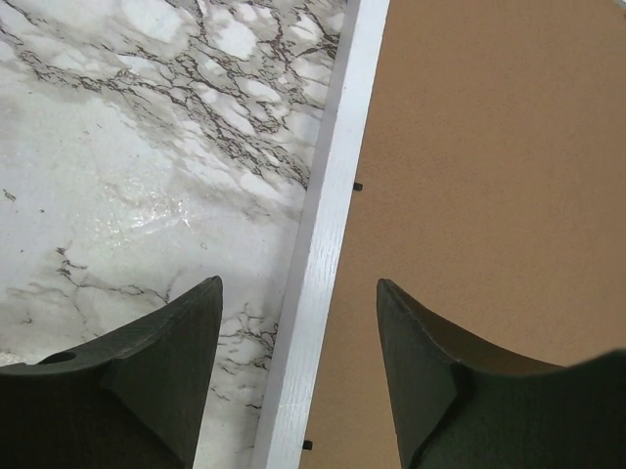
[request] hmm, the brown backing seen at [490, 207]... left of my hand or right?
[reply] Right.
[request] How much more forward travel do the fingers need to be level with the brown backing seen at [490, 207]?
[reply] 9.6 centimeters.
